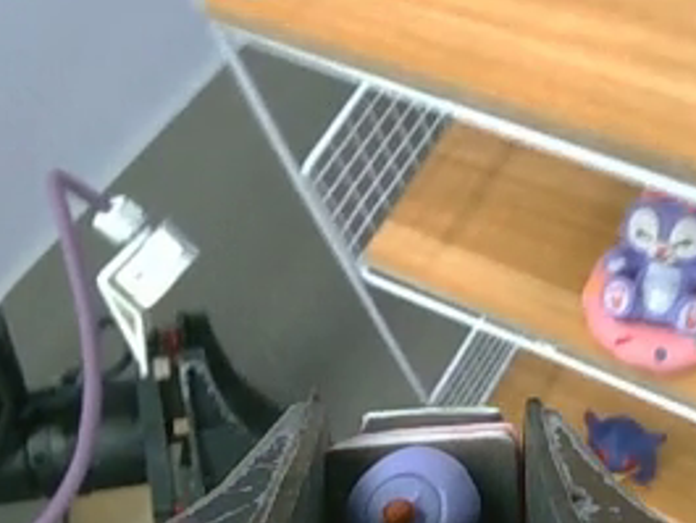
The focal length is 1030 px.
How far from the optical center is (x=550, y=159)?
465 mm

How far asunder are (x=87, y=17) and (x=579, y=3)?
0.658 m

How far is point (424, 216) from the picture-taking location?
470 millimetres

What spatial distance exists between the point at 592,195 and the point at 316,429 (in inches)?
13.36

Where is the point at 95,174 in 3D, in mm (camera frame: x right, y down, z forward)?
(-223, -77, 951)

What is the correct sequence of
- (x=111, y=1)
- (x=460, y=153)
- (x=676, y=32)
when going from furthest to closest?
(x=111, y=1), (x=460, y=153), (x=676, y=32)

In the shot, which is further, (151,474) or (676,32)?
(151,474)

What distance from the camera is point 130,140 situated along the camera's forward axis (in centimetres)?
96.1

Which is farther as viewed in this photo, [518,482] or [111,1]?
[111,1]

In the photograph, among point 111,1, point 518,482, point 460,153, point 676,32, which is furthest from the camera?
point 111,1

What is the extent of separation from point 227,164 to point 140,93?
0.138 metres

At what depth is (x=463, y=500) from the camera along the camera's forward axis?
0.126 meters

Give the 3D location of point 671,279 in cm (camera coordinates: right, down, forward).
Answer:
(12.3, 0.7, 38.2)

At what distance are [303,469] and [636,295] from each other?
0.953 ft

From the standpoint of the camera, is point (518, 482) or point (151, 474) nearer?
point (518, 482)

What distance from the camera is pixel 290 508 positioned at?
10.4 centimetres

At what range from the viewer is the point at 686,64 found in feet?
0.867

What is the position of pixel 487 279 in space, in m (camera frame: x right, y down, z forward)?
(0.061, 0.008, 0.442)

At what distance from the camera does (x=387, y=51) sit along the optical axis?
29.6 centimetres

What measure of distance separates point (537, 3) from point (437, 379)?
441 mm

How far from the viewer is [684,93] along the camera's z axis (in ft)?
0.854

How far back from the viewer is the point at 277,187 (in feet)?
2.722
